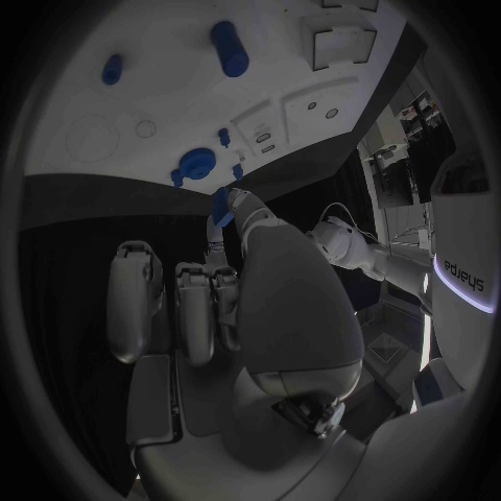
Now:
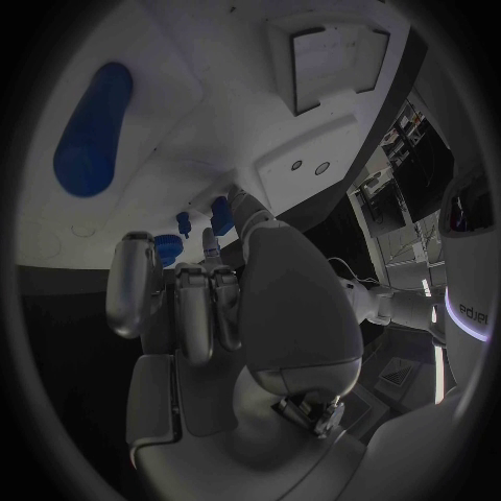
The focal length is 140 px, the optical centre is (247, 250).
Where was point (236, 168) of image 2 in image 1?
[269, 100]
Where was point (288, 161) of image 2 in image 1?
[306, 101]
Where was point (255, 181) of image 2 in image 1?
[280, 113]
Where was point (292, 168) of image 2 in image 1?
[309, 107]
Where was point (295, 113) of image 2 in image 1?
[313, 69]
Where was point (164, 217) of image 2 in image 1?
[208, 131]
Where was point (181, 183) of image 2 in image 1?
[231, 102]
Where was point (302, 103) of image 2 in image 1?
[317, 65]
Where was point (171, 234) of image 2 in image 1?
[209, 148]
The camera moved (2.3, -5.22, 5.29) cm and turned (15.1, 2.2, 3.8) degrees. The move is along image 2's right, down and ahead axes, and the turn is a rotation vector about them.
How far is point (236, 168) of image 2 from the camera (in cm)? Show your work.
Same point in image 1: (269, 100)
Lens distortion: too large to triangulate
Depth by eye ≈ 11.7 cm
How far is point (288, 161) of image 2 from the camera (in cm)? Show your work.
Same point in image 1: (306, 101)
Lens distortion: too large to triangulate
Depth by eye ≈ 12.6 cm
